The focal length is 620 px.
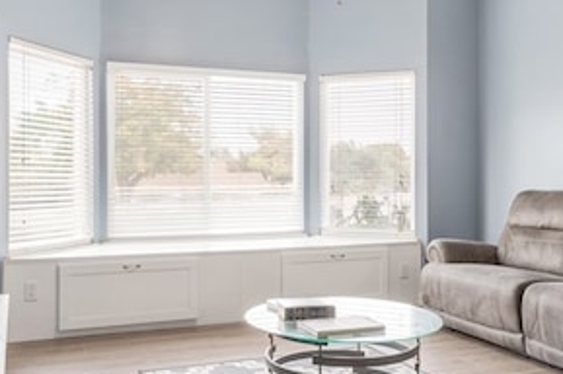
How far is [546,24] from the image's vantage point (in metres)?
4.98

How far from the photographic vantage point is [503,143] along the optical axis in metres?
5.39

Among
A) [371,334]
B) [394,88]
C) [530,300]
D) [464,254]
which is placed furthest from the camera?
[394,88]

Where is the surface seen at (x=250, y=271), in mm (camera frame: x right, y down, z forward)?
(-246, 661, 4765)

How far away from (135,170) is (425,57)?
2627 millimetres

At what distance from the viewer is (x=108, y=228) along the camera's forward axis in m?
4.89

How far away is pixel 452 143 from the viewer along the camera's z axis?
551 cm

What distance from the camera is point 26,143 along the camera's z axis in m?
4.28

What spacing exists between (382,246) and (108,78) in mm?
2606

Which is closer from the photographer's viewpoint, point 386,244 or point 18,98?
point 18,98

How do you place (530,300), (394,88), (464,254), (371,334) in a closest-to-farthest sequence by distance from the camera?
(371,334)
(530,300)
(464,254)
(394,88)

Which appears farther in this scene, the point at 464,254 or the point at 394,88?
the point at 394,88

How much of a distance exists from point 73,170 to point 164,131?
824 mm

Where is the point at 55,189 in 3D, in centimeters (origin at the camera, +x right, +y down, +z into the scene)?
(-167, 3, 453)

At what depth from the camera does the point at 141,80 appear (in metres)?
5.05

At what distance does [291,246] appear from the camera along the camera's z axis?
16.2 feet

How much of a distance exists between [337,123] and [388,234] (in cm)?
109

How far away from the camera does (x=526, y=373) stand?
3580 millimetres

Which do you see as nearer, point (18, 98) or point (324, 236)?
point (18, 98)

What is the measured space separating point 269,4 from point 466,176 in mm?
2324

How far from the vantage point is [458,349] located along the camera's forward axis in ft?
13.3

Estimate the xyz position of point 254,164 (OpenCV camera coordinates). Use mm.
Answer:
(-247, -193, 5464)

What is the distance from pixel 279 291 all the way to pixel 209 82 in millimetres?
1863
